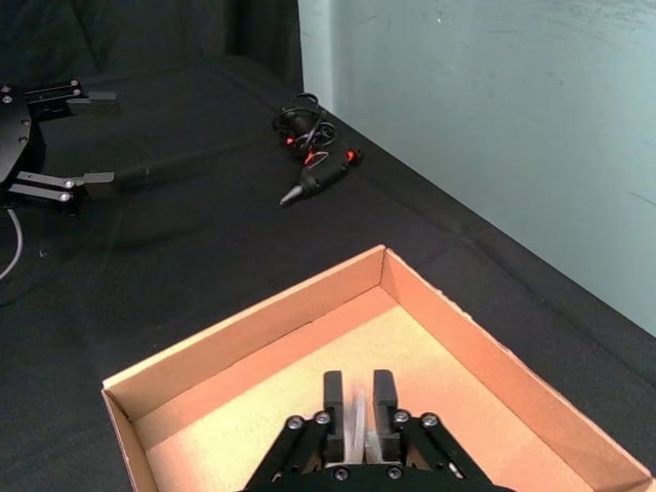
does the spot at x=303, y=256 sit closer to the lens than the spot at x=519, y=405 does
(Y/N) N
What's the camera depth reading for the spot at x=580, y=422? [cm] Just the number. 21.1
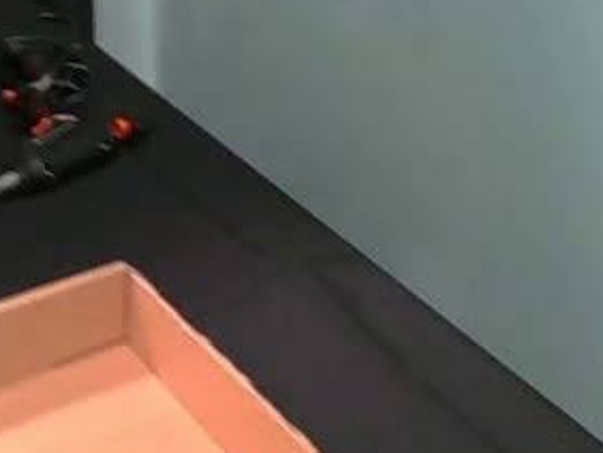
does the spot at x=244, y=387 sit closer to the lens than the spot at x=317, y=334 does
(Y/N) Y
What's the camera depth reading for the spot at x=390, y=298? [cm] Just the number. 41.4
